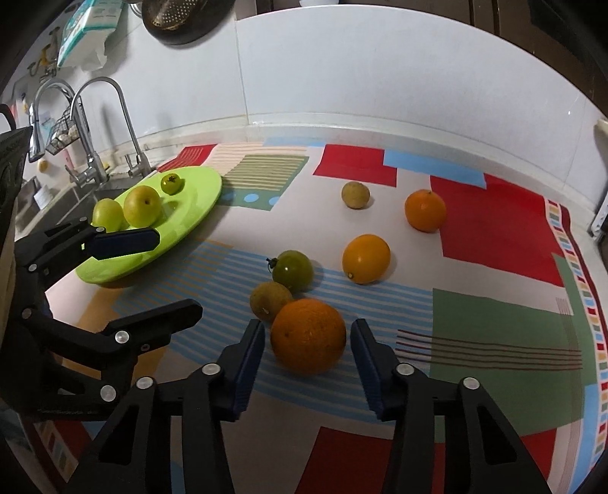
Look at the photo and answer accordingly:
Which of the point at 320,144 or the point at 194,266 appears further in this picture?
the point at 320,144

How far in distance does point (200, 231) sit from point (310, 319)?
0.166 meters

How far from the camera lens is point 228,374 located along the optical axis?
7.5cm

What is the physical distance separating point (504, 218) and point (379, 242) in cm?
20.7

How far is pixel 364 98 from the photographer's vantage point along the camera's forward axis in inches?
10.80

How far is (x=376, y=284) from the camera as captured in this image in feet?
0.544

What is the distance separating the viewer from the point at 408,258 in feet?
0.596

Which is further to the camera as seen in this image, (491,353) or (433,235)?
(433,235)

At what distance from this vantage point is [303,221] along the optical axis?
22.1cm

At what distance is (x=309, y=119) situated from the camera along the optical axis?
32.4cm

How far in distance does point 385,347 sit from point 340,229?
0.136 metres

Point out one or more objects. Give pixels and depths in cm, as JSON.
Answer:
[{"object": "dull brownish-green fruit", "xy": [269, 300], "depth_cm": 13.6}, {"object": "stemmed tangerine", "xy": [424, 210], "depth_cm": 18.7}, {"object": "glossy green tomato", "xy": [293, 268], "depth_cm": 15.3}, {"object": "smooth oval orange fruit", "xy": [366, 258], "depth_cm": 15.2}, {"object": "matte yellowish fruit", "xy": [355, 195], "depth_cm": 21.8}, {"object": "big orange", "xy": [309, 334], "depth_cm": 10.6}]

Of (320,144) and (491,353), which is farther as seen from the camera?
(320,144)

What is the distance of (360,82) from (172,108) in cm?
38.1

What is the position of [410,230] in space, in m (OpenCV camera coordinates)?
(0.098, -0.030, 0.206)

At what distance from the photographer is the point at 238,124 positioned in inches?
14.12

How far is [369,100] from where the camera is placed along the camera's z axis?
27.5 centimetres

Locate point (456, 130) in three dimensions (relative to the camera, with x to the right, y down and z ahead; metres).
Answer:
(0.221, -0.195, 0.255)
